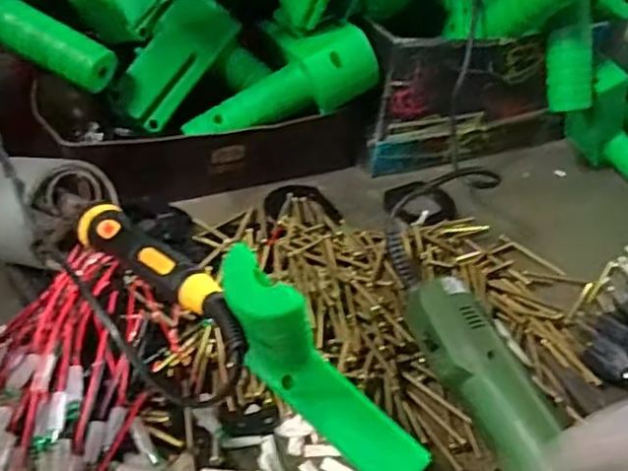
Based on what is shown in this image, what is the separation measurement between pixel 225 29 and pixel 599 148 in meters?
0.348

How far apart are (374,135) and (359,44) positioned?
8.2cm

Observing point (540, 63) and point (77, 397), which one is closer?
point (77, 397)

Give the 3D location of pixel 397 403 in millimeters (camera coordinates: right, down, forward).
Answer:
(48, 96, 366)

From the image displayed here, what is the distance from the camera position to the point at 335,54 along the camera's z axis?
0.468 meters

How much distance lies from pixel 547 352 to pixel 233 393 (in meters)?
0.199

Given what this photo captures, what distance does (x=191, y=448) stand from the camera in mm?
328

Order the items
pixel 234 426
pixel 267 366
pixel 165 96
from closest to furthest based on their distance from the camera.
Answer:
pixel 267 366
pixel 234 426
pixel 165 96

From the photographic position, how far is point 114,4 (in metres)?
0.462

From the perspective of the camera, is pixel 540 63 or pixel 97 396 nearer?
pixel 97 396

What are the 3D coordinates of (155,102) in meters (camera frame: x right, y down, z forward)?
(-0.119, -0.099, 0.481)

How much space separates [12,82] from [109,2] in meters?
0.104

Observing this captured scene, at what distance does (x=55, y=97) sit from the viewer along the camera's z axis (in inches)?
20.45

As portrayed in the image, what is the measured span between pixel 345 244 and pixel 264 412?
0.145m

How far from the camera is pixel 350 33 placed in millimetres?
470

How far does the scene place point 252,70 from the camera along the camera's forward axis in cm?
51.5

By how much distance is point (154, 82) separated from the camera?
48.1cm

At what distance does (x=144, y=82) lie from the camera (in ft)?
1.568

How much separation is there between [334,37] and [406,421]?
0.277 m

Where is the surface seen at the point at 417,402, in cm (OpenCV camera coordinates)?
(6.0, 9.6, 37.2)

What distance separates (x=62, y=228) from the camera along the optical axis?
1.170ft

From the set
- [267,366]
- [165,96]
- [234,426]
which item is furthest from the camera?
[165,96]

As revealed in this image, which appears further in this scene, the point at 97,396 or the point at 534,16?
the point at 534,16
